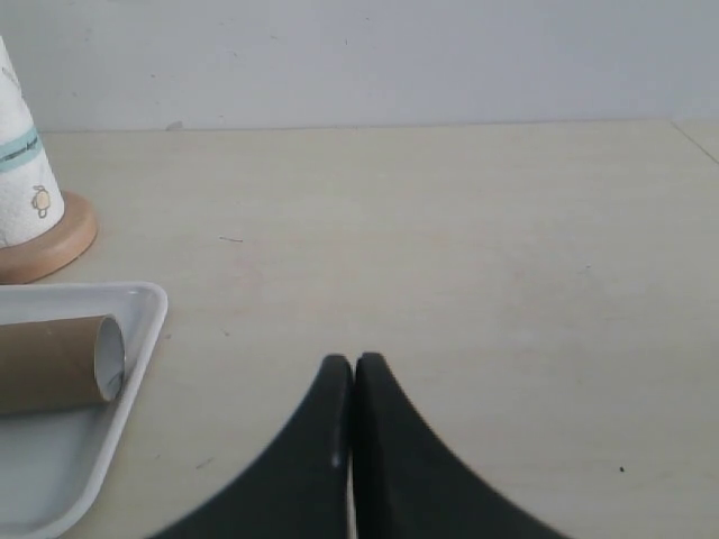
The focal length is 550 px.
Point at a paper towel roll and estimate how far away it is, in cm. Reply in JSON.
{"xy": [30, 199], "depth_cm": 43.5}
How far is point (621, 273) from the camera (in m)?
0.431
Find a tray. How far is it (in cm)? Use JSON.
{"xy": [56, 455], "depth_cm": 31.0}
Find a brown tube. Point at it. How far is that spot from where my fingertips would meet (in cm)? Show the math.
Where the fingertips would meet: pixel (355, 394), depth ≈ 12.0 cm
Brown tube: pixel (58, 364), depth ≈ 30.7 cm
Forward = object depth - fingertip depth = 30.7 - 12.0 = 18.7 cm
Right of the fingertips ≈ -16.4 cm
Down from the fingertips ≈ 3.3 cm
Total distance = √(forward² + right² + down²) = √(18.7² + (-16.4)² + 3.3²) = 25.1 cm
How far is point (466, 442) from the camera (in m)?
0.310
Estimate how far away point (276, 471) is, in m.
0.073
